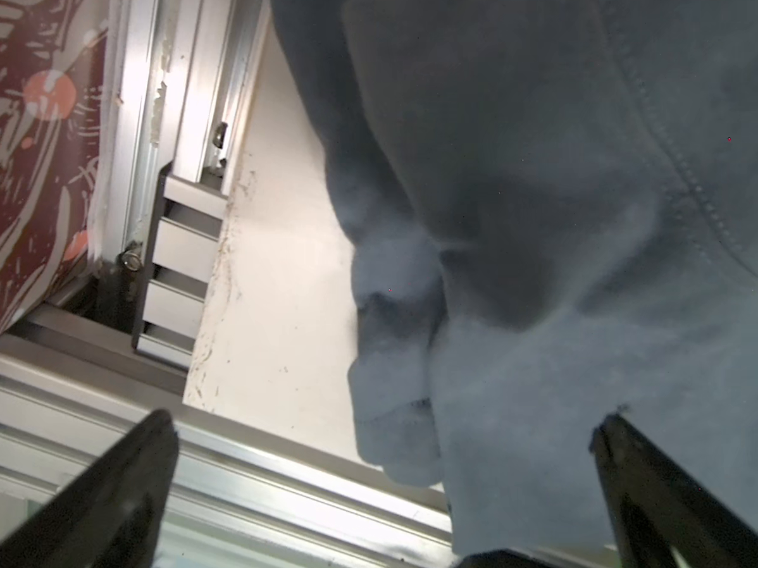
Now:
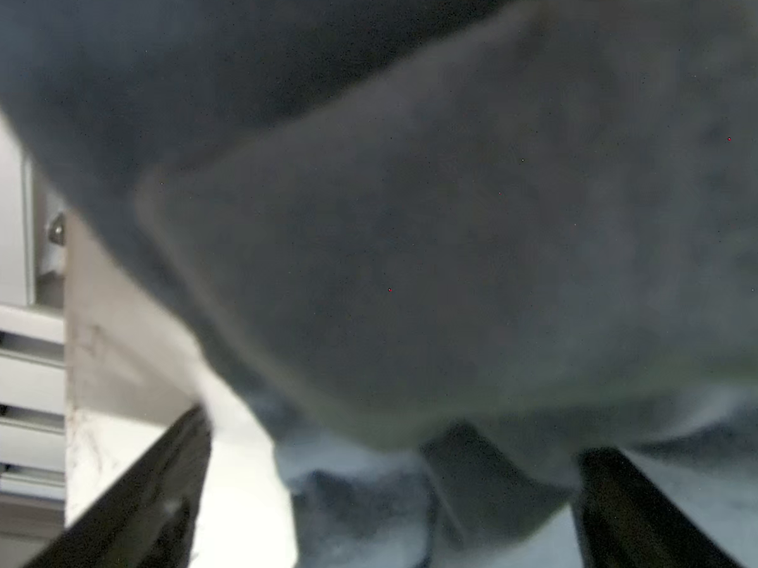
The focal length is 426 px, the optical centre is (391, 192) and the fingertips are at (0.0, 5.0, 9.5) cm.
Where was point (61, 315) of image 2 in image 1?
[214, 192]
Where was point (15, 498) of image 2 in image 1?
[147, 359]
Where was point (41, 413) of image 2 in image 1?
[181, 278]
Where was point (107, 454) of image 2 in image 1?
[235, 284]
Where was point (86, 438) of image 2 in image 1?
[225, 269]
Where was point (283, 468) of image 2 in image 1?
[355, 279]
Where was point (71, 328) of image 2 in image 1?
[237, 173]
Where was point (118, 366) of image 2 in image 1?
[259, 205]
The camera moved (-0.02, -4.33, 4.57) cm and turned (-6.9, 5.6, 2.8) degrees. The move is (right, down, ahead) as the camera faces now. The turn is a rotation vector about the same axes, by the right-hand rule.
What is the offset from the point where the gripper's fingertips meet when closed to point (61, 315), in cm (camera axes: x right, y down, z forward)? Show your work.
Same point in image 1: (214, 192)
Lens distortion: small
Without the rotation = (214, 192) rotated by (6.9, -5.6, -2.8) degrees = (161, 149)
Parallax in y = 149 − 315 = -166 px
Pixels from centre = 149 − 192 = -43 px
Depth = (focal length × move down − pixels from centre × move ahead) ÷ parallax = (426 × (-4.33) − (-43) × 4.57) ÷ (-166) = (-1844.58 − (-196.51)) ÷ (-166) = -1648.07 ÷ (-166) = 9.9 cm
Right of the camera ≈ -7.7 cm
Down from the camera ≈ 2.7 cm
Offset = (right, down, depth) − fingertips = (-7.7, 2.7, 9.9) − (0.0, 5.0, 9.5) = (-7.7, -2.3, 0.4) cm
Is that point where the fingertips would close? no
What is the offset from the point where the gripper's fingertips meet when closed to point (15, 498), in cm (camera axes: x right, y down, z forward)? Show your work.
Same point in image 1: (147, 359)
Lens distortion: small
Without the rotation = (147, 359) rotated by (6.9, -5.6, -2.8) degrees = (108, 323)
Parallax in y = 323 − 498 = -175 px
Pixels from centre = 323 − 192 = 131 px
Depth = (focal length × move down − pixels from centre × move ahead) ÷ parallax = (426 × (-4.33) − 131 × 4.57) ÷ (-175) = (-1844.58 − 598.67) ÷ (-175) = -2443.25 ÷ (-175) = 14.0 cm
Right of the camera ≈ -12.4 cm
Down from the camera ≈ 9.5 cm
Offset = (right, down, depth) − fingertips = (-12.4, 9.5, 14.0) − (0.0, 5.0, 9.5) = (-12.4, 4.5, 4.5) cm
Is that point where the fingertips would close? no
